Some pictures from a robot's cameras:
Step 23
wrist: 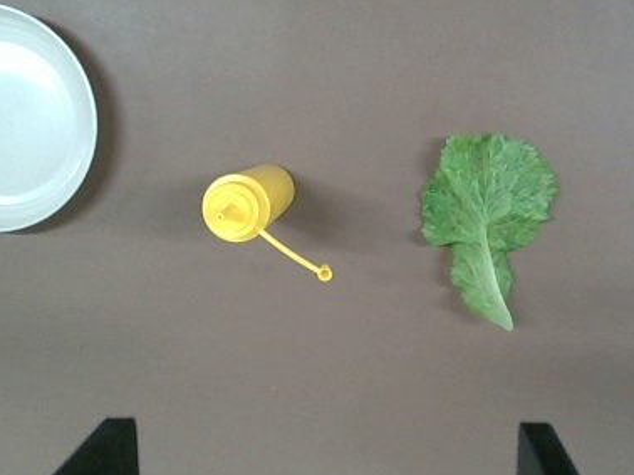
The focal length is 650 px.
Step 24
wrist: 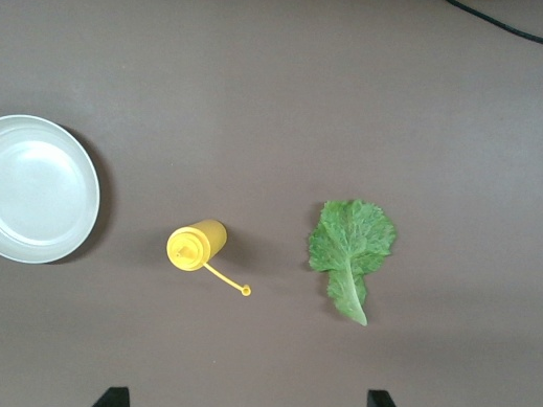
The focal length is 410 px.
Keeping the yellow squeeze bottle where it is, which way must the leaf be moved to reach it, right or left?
left
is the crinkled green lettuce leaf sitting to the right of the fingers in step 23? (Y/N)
Y
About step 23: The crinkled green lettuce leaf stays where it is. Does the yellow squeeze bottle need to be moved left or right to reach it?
right
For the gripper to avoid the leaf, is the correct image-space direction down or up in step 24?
down
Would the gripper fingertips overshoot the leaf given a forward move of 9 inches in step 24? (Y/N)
N
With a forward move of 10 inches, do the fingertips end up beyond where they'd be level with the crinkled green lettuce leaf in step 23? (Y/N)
N
